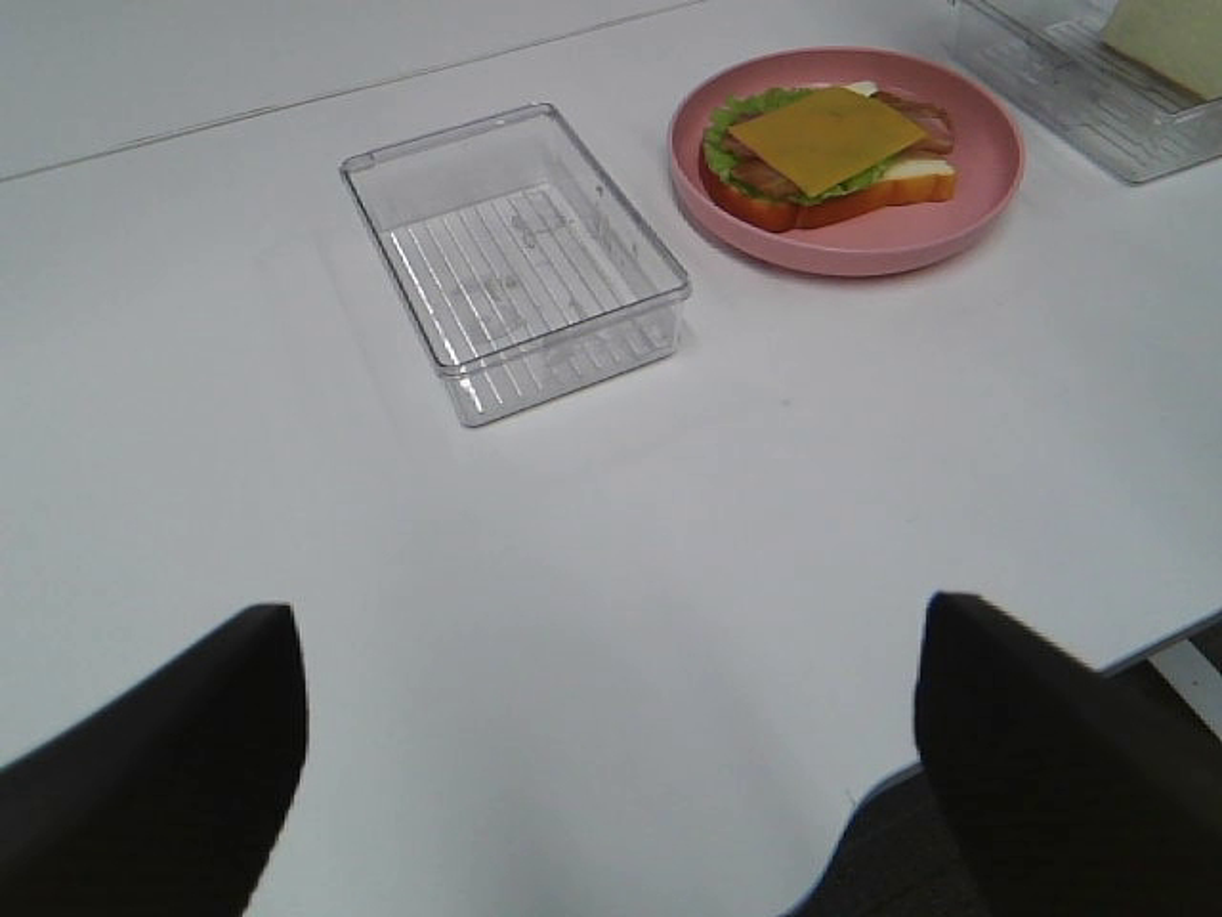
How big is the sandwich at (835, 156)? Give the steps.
True size ≈ 14.9 cm
Edge pixels: (702, 165), (951, 149)
Size in pixels = √((951 - 702)² + (165 - 149)²) = 250 px
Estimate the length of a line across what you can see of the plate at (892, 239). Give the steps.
True size ≈ 20.4 cm
Edge pixels: (671, 162), (1022, 162)
Size in pixels = 1022 - 671 = 351 px
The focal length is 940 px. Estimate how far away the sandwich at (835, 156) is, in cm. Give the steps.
Distance from the camera = focal length · true size / size in pixels = 940 · 14.9 / 250 = 56.0 cm
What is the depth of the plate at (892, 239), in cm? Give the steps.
Distance from the camera = focal length · true size / size in pixels = 940 · 20.4 / 351 = 54.6 cm
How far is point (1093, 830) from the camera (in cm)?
8.3
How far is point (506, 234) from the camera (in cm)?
57.1
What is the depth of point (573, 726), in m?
0.369
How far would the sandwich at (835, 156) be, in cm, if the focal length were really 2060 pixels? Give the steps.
Distance from the camera = focal length · true size / size in pixels = 2060 · 14.9 / 250 = 122.8 cm
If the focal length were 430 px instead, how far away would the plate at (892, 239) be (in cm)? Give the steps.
Distance from the camera = focal length · true size / size in pixels = 430 · 20.4 / 351 = 25.0 cm
